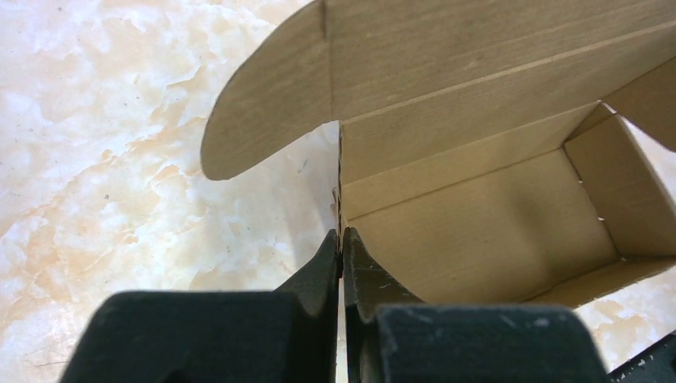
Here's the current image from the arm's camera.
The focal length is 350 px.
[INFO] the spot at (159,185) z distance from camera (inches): 8
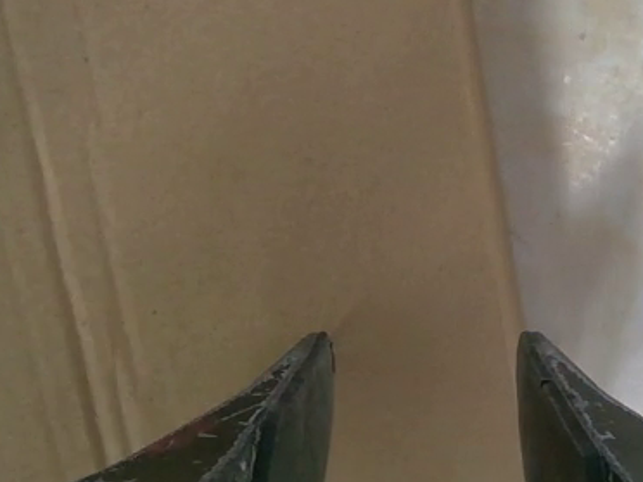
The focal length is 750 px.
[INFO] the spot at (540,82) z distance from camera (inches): 8
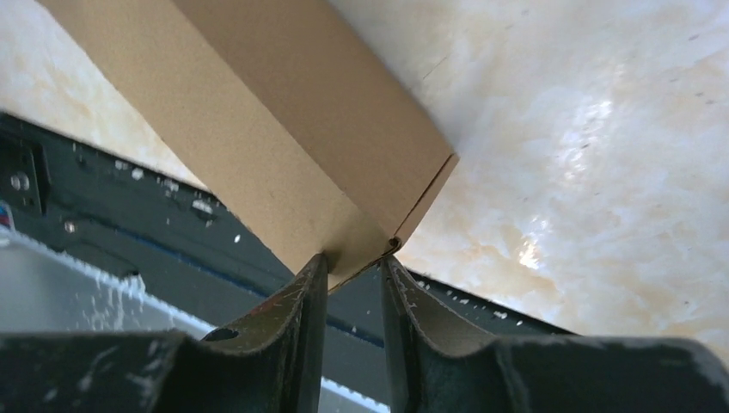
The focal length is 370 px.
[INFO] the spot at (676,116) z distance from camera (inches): 7
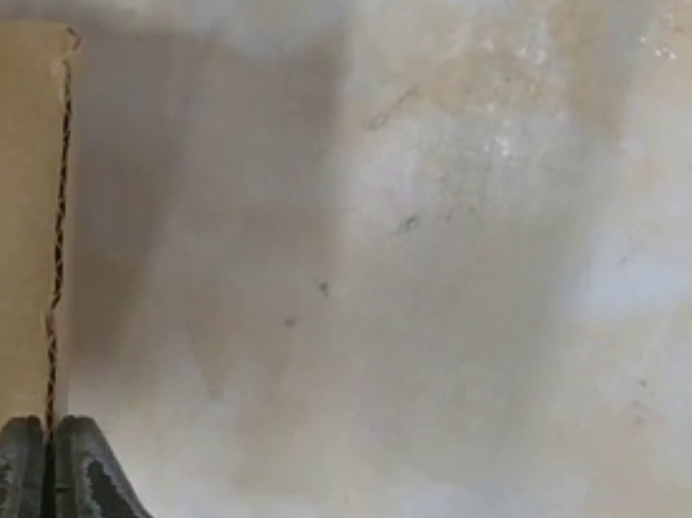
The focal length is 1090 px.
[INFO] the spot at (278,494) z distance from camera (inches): 8
